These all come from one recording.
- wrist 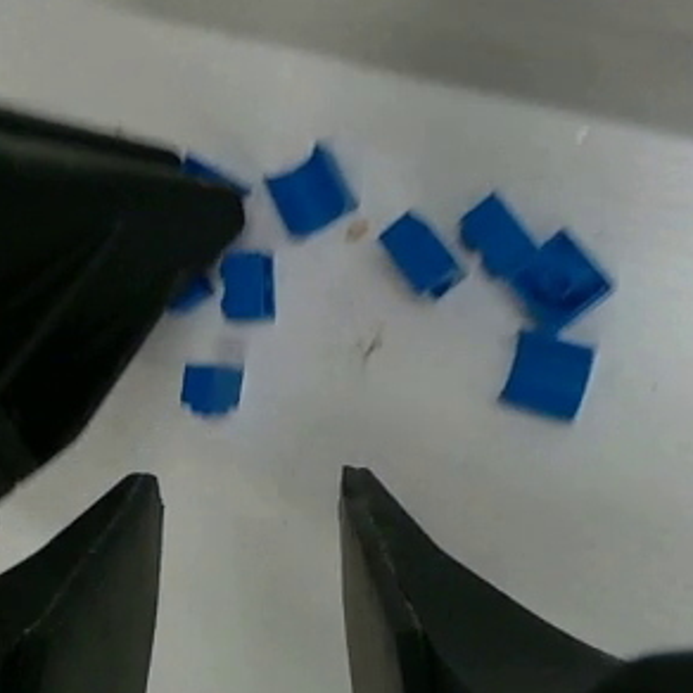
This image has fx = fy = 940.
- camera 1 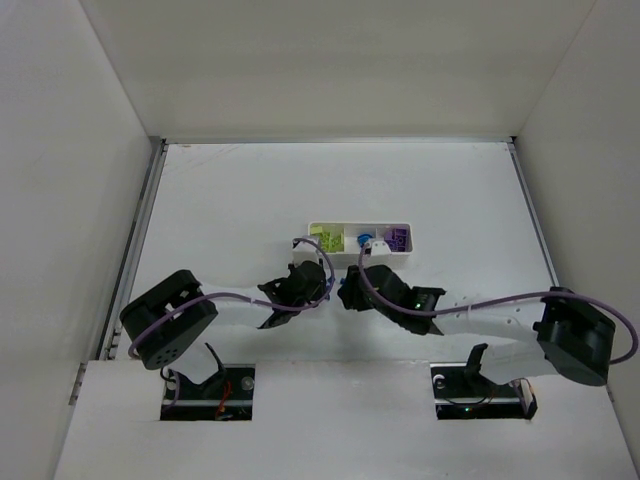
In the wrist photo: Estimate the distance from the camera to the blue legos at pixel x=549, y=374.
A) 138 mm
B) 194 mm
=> B)
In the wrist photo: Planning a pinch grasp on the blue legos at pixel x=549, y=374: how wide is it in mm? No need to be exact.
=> 16 mm
